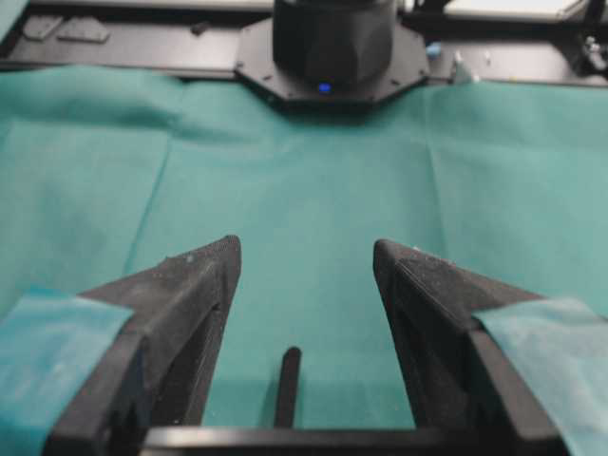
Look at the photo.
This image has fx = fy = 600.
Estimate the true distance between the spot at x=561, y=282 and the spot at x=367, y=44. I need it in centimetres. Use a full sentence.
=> The straight-line distance between the spot at x=561, y=282 and the spot at x=367, y=44 is 29.2 centimetres.
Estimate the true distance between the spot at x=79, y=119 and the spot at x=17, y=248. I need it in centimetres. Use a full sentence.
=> The straight-line distance between the spot at x=79, y=119 and the spot at x=17, y=248 is 17.5 centimetres.
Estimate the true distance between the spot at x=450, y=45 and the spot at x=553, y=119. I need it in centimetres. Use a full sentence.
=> The straight-line distance between the spot at x=450, y=45 and the spot at x=553, y=119 is 19.2 centimetres.
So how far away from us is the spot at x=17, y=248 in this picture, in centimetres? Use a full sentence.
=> The distance between the lens and the spot at x=17, y=248 is 46.8 centimetres.
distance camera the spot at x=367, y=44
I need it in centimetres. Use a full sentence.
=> Along the camera's viewing axis, the spot at x=367, y=44 is 59.3 centimetres out.
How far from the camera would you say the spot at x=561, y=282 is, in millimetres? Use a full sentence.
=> The distance between the lens and the spot at x=561, y=282 is 453 millimetres.
